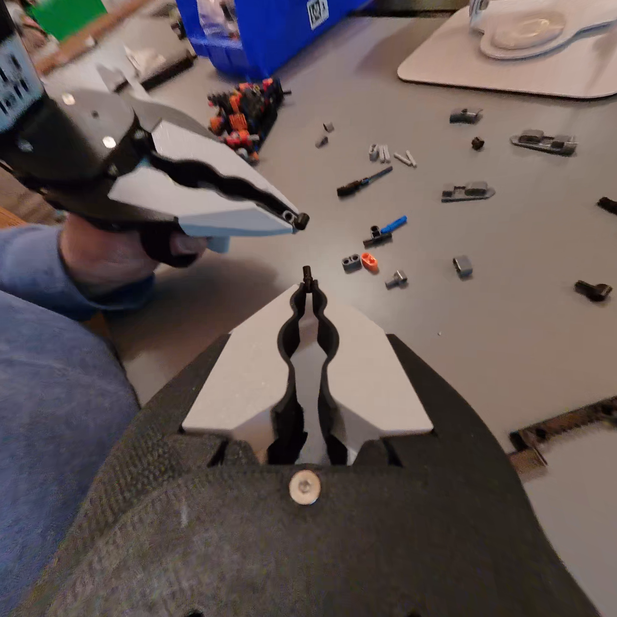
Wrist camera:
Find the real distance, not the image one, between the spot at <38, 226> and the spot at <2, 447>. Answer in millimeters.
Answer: 175
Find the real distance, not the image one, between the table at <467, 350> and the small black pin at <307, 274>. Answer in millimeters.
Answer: 112
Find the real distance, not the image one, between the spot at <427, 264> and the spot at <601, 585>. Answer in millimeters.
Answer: 177
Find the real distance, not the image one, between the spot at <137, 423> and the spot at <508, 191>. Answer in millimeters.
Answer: 276
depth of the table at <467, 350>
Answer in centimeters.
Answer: 16.4
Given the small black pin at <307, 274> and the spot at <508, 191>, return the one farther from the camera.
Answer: spot at <508, 191>
